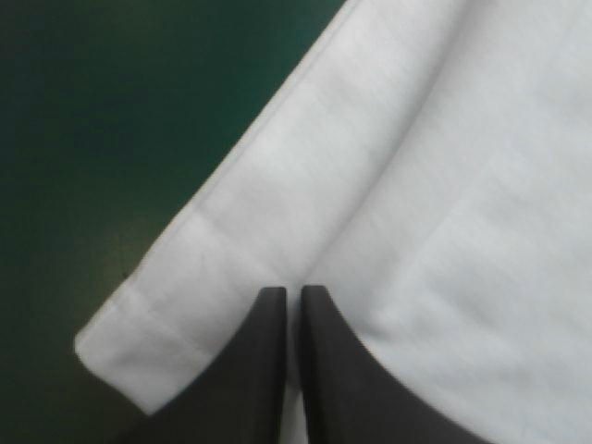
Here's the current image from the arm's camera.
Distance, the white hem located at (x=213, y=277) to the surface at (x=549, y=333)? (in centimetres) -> 8.9 cm.
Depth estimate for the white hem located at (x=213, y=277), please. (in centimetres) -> 12.3 cm.
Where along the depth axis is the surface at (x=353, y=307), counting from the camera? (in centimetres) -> 12.0 cm.
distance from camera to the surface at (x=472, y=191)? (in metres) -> 0.123 m.
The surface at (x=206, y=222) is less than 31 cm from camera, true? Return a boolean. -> True
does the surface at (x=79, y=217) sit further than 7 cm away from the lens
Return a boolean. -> True
